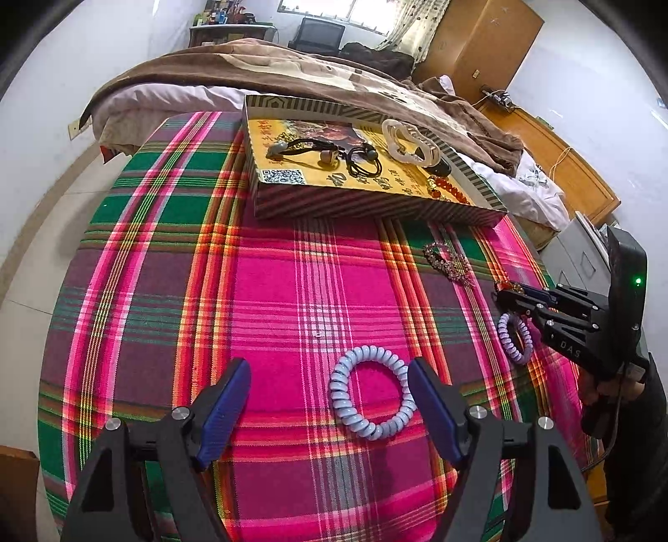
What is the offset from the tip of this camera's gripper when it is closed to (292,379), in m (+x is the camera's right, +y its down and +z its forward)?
(-0.021, 0.012, 0.001)

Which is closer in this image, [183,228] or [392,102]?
[183,228]

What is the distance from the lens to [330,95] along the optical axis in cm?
57.9

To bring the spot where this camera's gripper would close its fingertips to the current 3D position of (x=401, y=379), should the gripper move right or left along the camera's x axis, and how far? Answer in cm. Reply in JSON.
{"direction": "right", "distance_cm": 4.2}

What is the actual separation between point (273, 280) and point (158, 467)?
132 millimetres

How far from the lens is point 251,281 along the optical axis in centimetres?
15.6

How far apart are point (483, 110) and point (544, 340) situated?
7.772ft

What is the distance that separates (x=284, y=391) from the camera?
0.414ft

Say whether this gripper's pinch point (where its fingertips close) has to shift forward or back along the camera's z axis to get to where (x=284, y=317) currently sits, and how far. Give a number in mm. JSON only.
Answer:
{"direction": "forward", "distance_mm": 19}

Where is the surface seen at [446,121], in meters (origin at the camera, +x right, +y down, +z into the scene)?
(0.574, -0.847, 0.976)

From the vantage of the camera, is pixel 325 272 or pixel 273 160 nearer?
pixel 325 272

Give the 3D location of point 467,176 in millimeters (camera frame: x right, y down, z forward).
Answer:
(215, -183, 335)

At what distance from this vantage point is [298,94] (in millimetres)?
516

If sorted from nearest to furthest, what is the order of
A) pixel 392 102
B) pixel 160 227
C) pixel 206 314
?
pixel 206 314 → pixel 160 227 → pixel 392 102

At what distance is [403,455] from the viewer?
4.81 inches

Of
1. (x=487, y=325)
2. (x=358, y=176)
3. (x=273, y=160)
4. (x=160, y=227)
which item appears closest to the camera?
(x=160, y=227)

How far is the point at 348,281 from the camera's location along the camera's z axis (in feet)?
0.586

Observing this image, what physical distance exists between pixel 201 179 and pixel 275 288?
133 millimetres

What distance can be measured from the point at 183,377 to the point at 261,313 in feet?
0.195

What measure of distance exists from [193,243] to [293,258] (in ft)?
0.237

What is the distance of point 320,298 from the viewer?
0.164 meters

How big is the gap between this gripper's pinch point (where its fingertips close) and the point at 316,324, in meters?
0.029

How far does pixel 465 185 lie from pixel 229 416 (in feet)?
1.376

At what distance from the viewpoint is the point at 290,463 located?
0.106 meters

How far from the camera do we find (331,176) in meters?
0.240

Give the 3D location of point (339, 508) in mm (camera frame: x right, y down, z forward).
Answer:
(4, 111, 97)

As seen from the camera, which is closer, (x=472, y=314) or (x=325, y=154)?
(x=472, y=314)
